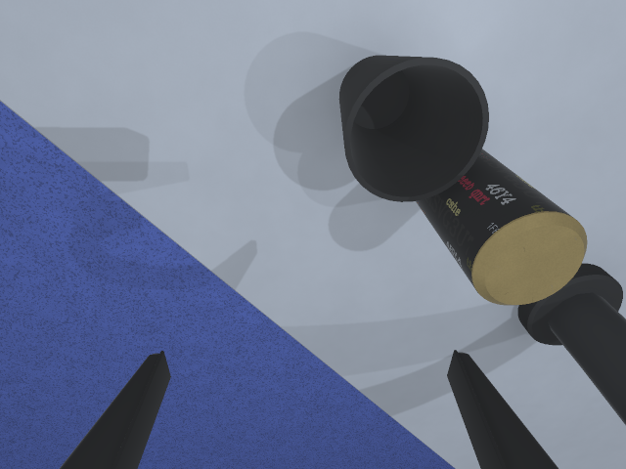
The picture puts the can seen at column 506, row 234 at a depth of 17 centimeters.
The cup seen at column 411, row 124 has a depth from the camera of 25 centimeters.
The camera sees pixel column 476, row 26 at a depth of 24 centimeters.
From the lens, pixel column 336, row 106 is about 26 centimeters away.
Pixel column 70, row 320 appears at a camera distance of 149 centimeters.
